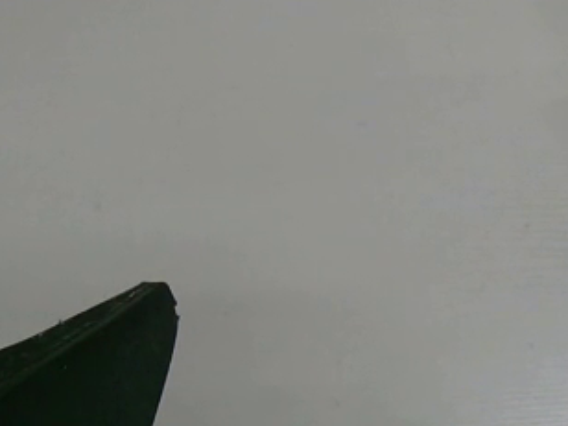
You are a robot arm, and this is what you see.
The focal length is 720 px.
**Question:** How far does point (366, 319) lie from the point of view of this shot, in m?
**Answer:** Its depth is about 0.362 meters.

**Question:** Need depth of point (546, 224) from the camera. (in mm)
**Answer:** The camera is 377 millimeters from point (546, 224).

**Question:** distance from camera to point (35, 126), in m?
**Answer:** It's roughly 0.453 meters from the lens.

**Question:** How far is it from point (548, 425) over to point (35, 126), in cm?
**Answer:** It's about 33.3 centimeters.

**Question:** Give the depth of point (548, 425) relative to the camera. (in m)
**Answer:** Estimated at 0.321 meters.

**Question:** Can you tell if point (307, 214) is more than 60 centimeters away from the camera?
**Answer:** Nope.

